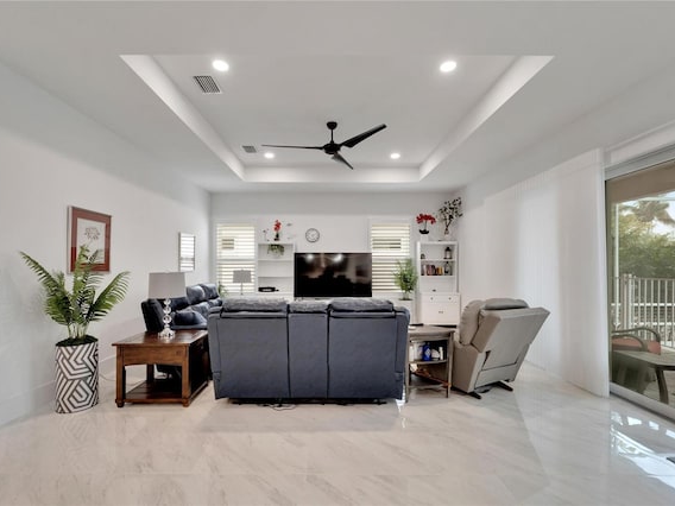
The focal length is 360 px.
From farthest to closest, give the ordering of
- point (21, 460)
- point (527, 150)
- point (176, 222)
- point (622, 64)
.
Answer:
point (176, 222)
point (527, 150)
point (622, 64)
point (21, 460)

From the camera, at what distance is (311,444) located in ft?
8.51

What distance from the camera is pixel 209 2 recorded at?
6.99 feet

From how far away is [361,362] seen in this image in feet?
10.6

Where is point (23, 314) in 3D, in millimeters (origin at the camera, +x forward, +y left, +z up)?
(3002, 2612, -508)

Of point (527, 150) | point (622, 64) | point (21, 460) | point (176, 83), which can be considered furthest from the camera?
point (527, 150)

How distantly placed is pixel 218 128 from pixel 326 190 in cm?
290

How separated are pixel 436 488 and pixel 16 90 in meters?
4.24

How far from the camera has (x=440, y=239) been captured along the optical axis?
775 centimetres

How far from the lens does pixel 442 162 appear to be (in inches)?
215

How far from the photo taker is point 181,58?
10.4 ft

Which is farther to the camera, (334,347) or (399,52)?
(334,347)

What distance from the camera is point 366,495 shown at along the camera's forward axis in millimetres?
2039

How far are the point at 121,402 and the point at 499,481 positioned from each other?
121 inches

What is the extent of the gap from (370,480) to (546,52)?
3130 millimetres

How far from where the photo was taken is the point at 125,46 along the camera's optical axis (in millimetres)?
2563

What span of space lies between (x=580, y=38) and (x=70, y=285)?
15.5 ft

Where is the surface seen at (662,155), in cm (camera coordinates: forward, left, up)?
(307, -272, 82)

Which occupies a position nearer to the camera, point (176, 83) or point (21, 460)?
point (21, 460)

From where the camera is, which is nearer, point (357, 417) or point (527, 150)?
point (357, 417)

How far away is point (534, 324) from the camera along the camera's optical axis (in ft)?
11.4

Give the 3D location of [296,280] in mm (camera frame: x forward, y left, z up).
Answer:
(7324, 825, -561)

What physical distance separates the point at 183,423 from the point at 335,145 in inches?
127
